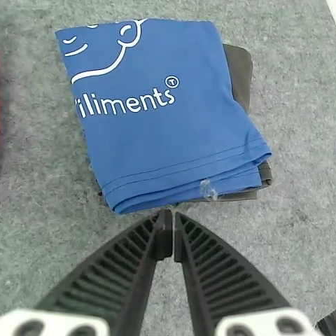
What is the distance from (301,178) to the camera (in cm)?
35.3

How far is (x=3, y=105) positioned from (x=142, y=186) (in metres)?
0.132

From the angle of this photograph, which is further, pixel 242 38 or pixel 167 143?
pixel 242 38

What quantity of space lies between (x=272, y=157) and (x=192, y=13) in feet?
0.615

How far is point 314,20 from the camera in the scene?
437 mm

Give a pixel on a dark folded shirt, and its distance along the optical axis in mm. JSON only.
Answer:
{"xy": [241, 66], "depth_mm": 317}

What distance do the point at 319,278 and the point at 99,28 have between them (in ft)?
1.075

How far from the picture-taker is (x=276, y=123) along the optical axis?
1.187ft

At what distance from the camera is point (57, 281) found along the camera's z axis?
0.246 metres

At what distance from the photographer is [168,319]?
264 millimetres

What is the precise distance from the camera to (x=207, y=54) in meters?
0.300

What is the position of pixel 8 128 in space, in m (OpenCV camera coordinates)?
(-0.125, -0.031, 0.263)

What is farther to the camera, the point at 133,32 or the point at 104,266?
the point at 133,32

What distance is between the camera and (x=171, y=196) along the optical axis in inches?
9.78

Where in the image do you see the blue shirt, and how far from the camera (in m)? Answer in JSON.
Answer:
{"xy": [154, 105], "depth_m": 0.275}

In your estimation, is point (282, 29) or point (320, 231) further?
point (282, 29)

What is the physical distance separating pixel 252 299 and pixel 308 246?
11.18 inches

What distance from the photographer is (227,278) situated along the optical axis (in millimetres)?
94

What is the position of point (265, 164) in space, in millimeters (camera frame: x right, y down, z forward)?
(90, -3, 286)
